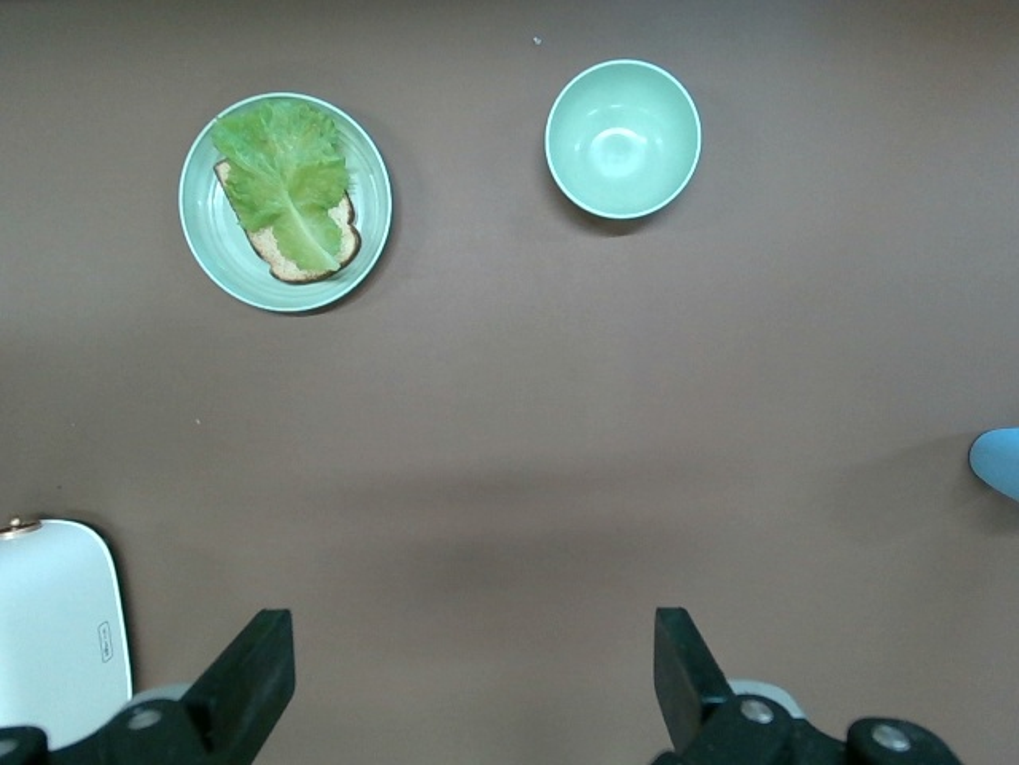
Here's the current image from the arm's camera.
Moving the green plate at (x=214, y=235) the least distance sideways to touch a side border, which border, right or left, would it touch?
Left.
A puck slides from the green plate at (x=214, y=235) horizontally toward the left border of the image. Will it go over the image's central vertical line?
No.
